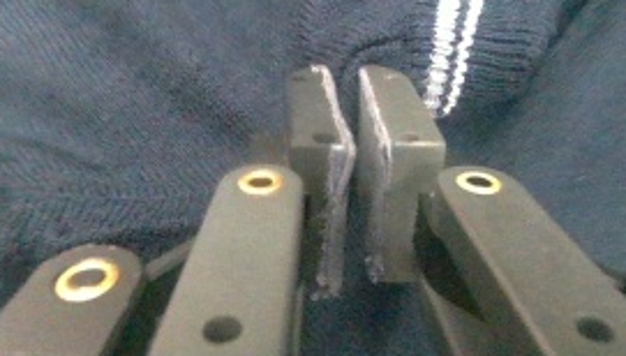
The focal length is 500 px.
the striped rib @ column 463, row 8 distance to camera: 125 mm
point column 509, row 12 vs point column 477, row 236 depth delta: 55 mm
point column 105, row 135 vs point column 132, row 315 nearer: point column 132, row 315
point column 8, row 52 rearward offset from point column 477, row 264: 60 mm
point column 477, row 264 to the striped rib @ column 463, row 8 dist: 80 mm
